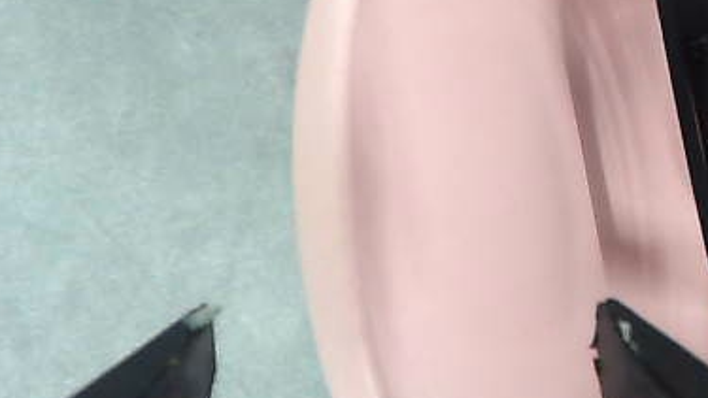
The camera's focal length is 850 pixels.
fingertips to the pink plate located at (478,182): 10.1 cm
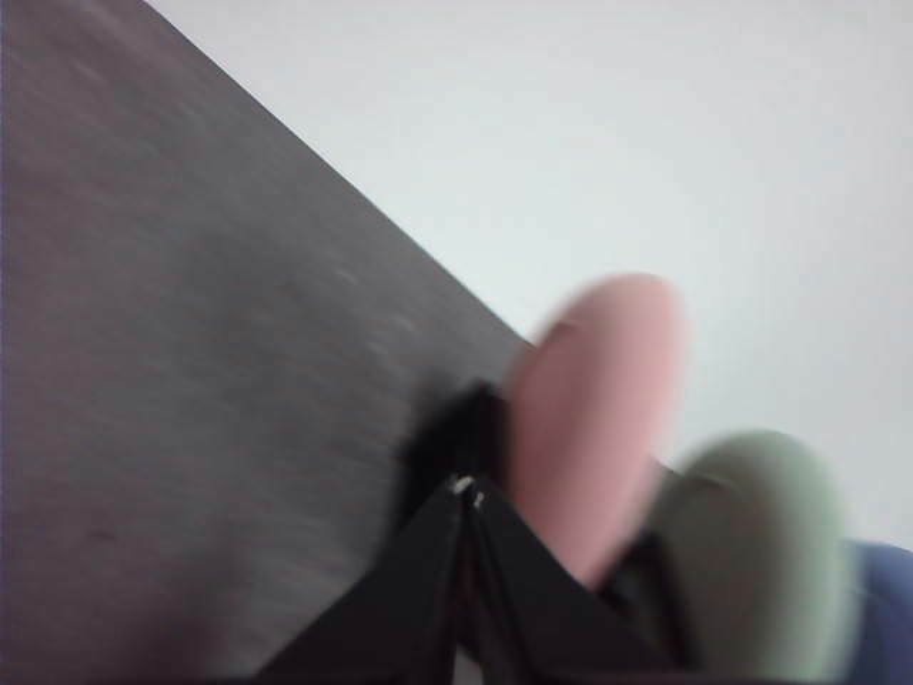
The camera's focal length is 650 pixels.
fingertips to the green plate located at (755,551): 28.6 cm
